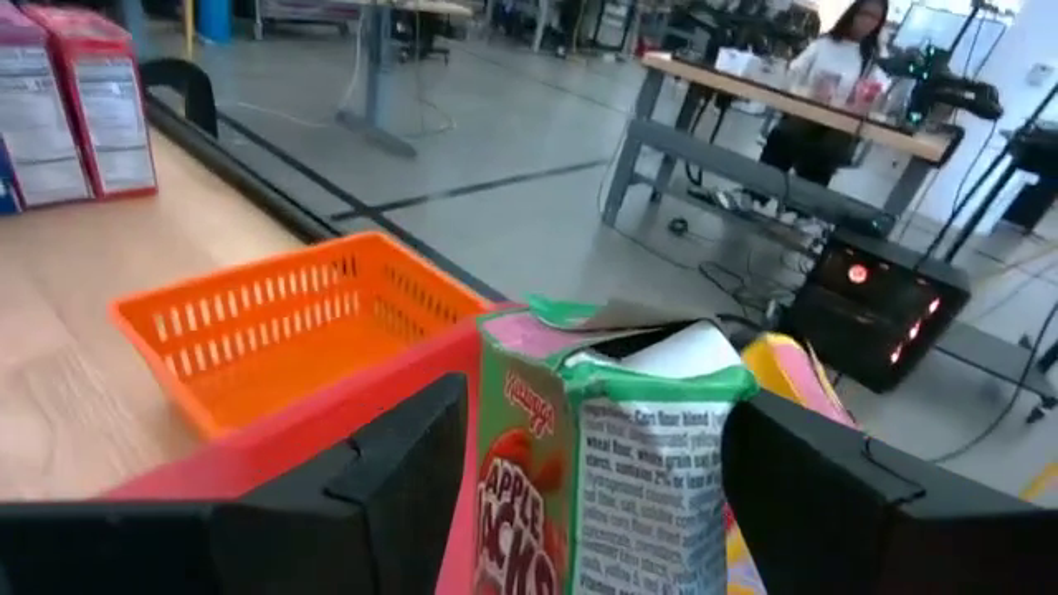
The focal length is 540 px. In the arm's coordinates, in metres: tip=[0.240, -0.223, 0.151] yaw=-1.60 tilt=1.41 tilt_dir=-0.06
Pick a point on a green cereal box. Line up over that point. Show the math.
Green cereal box: at (615, 379)
Where the gripper would land: (582, 392)
Gap right in the image ≈ -0.002 m
Gap up in the image ≈ -0.022 m, after correcting for the viewing angle (in raw pixels, the point is above the landing spot)
Image right, in the arm's axes = (cos(yaw), sin(yaw)) = (cos(-1.60), sin(-1.60)) = (-0.029, -1.000)
Image up, in the arm's axes = (-sin(yaw), cos(yaw)) = (1.000, -0.029)
Move = gap right × image right + gap up × image up = -0.002 × (-0.029, -1.000) + (-0.022) × (1.000, -0.029) = (-0.022, 0.003) m
Target = tip + move = (0.240, -0.223) + (-0.022, 0.003) = (0.218, -0.220) m
Length of the move = √((-0.022)² + 0.003²) = 0.022 m
Lined up to begin with (within 0.02 m)? 0.022 ≥ 0.02, so no
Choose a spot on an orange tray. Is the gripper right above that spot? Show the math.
Orange tray: at (248, 336)
Where the gripper would land: (582, 392)
Gap right in the image ≈ -0.147 m
Gap up in the image ≈ 0.163 m
Image right, in the arm's axes = (cos(yaw), sin(yaw)) = (cos(-1.60), sin(-1.60)) = (-0.029, -1.000)
Image up, in the arm's axes = (-sin(yaw), cos(yaw)) = (1.000, -0.029)
Move = gap right × image right + gap up × image up = -0.147 × (-0.029, -1.000) + 0.163 × (1.000, -0.029) = (0.167, 0.142) m
Target = tip + move = (0.240, -0.223) + (0.167, 0.142) = (0.407, -0.081) m
Length of the move = √(0.167² + 0.142²) = 0.219 m
Lined up (within 0.02 m)? 0.219 ≥ 0.02, so no
